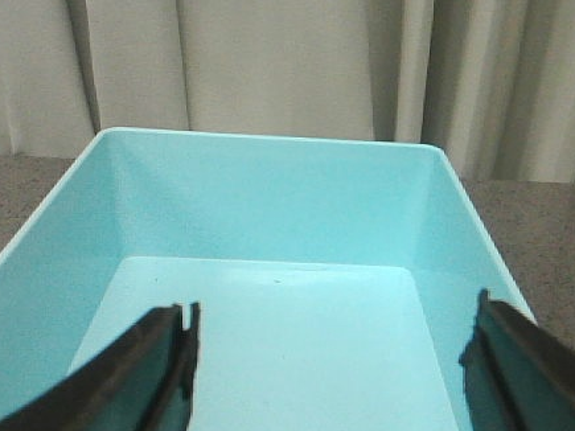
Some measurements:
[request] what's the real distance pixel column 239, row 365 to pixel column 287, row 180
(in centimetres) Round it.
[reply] Around 14 centimetres.
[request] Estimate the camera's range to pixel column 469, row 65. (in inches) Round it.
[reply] Its depth is about 25 inches.
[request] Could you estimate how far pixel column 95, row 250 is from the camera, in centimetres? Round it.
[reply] 43 centimetres, roughly.
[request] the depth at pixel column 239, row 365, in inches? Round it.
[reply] Roughly 16 inches.
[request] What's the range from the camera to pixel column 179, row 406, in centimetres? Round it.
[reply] Estimated at 11 centimetres.
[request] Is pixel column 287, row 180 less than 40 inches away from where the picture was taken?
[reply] Yes
